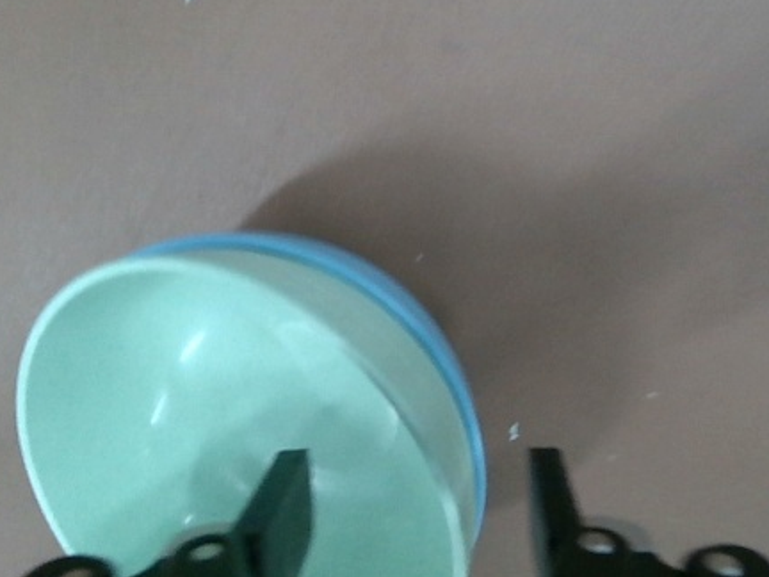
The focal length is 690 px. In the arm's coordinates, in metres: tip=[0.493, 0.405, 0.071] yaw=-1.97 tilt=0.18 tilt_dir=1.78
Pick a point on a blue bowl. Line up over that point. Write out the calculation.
Blue bowl: pixel (428, 325)
Where the gripper would land: (457, 373)
Error right in the image ≈ -0.004 m
Error up in the image ≈ 0.025 m
Image right, in the arm's axes = (cos(yaw), sin(yaw)) = (cos(-1.97), sin(-1.97)) = (-0.389, -0.921)
Image up, in the arm's axes = (-sin(yaw), cos(yaw)) = (0.921, -0.389)
Move = error right * image right + error up * image up = -0.004 * (-0.389, -0.921) + 0.025 * (0.921, -0.389) = (0.025, -0.006) m
Target = tip + move = (0.493, 0.405) + (0.025, -0.006) = (0.518, 0.399) m
Distance to move = sqrt(0.025^2 + (-0.006)^2) = 0.026 m
Lined up already (within 0.02 m)? 0.026 >= 0.02, so no
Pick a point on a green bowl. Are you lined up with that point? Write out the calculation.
Green bowl: pixel (228, 424)
Where the gripper would land: (457, 373)
Error right in the image ≈ -0.072 m
Error up in the image ≈ -0.014 m
Image right, in the arm's axes = (cos(yaw), sin(yaw)) = (cos(-1.97), sin(-1.97)) = (-0.389, -0.921)
Image up, in the arm's axes = (-sin(yaw), cos(yaw)) = (0.921, -0.389)
Move = error right * image right + error up * image up = -0.072 * (-0.389, -0.921) + (-0.014) * (0.921, -0.389) = (0.015, 0.072) m
Target = tip + move = (0.493, 0.405) + (0.015, 0.072) = (0.508, 0.477) m
Distance to move = sqrt(0.015^2 + 0.072^2) = 0.074 m
Lined up (within 0.02 m)? 0.074 >= 0.02, so no
